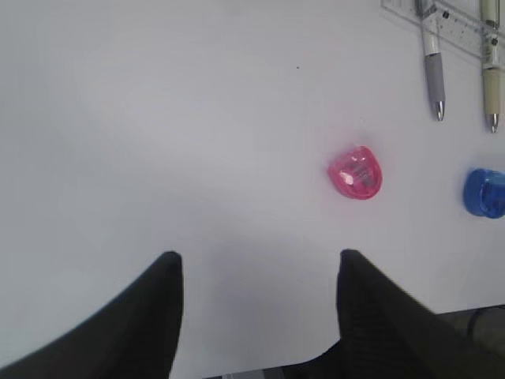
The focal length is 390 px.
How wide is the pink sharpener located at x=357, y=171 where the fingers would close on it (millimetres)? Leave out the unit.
39
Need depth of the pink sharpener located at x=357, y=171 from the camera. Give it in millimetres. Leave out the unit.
312
